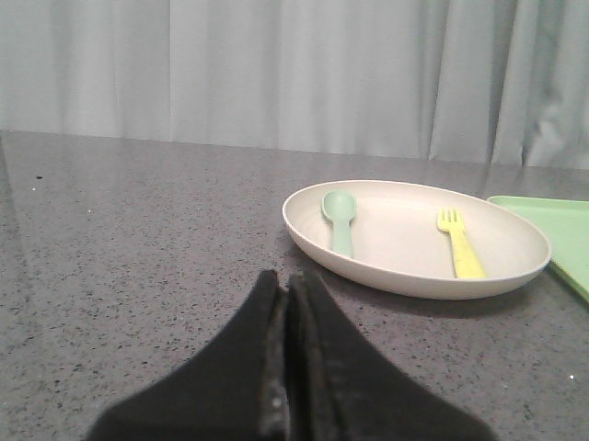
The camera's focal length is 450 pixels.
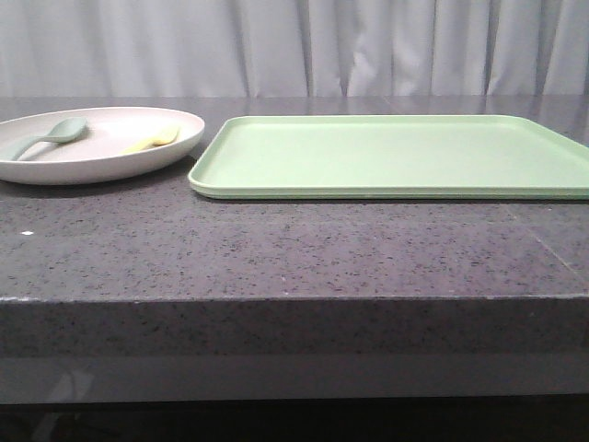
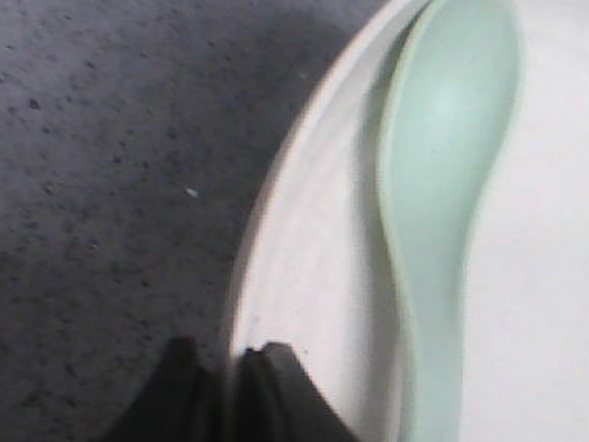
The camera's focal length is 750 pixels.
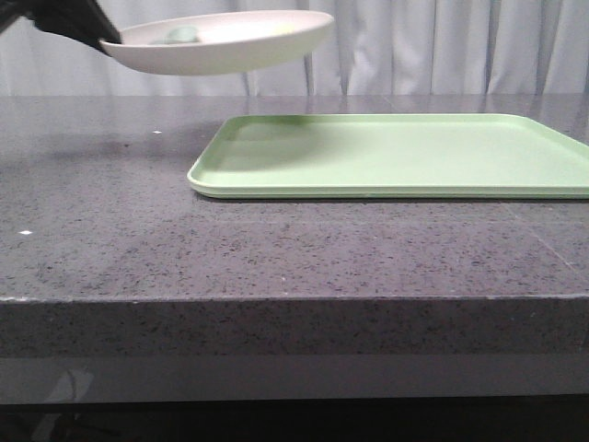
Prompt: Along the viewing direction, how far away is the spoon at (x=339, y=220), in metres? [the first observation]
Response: 0.430 m

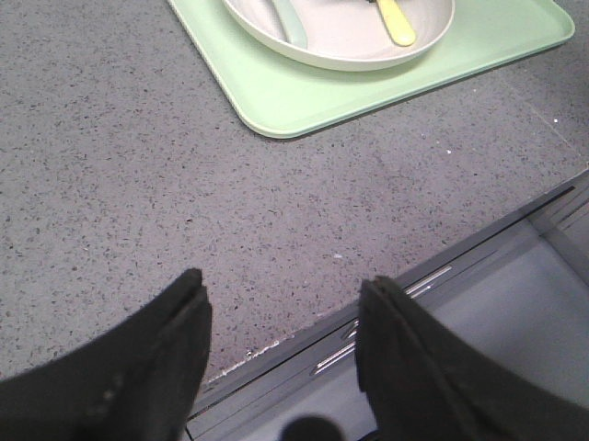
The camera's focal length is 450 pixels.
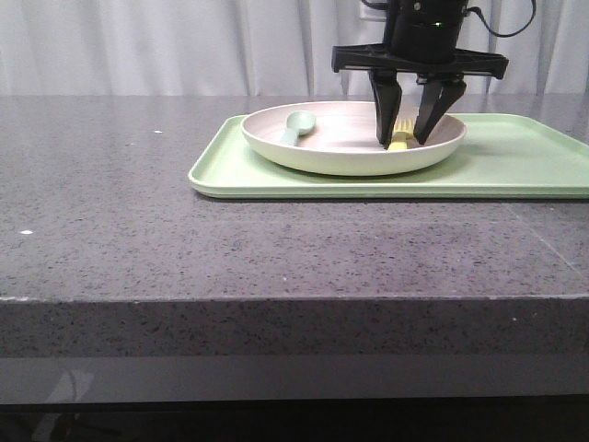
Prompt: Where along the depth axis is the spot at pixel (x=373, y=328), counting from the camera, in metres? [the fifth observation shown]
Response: 0.108 m

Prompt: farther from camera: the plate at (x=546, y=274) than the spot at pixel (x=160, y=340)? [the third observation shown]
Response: no

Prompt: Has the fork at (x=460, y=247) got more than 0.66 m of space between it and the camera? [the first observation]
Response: no

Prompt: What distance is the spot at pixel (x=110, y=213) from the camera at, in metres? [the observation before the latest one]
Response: 0.295 m

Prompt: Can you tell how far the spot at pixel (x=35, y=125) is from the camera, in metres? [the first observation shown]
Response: 0.773 m

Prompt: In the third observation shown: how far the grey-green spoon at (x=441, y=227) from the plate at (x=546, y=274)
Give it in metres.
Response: 0.042 m

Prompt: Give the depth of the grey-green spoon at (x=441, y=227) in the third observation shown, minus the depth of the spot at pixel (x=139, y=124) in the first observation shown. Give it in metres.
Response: -0.585 m

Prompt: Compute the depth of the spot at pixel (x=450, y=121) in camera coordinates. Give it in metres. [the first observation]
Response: 0.755 m

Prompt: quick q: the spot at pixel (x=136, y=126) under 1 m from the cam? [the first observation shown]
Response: yes

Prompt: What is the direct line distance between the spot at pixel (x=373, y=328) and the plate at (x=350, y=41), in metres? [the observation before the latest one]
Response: 0.351 m

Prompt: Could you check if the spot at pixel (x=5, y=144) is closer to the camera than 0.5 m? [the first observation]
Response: no

